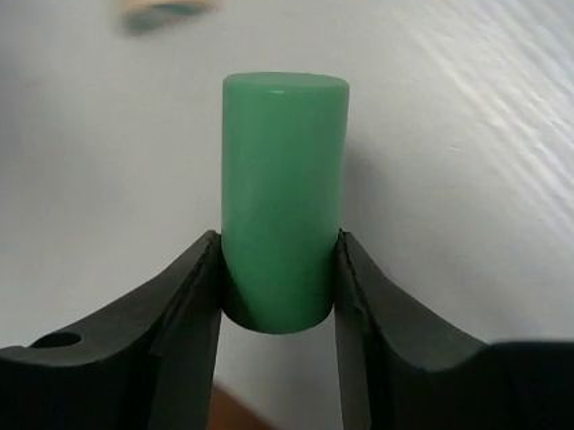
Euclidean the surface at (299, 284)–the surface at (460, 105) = 95 mm
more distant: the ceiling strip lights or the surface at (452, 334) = no ceiling strip lights visible
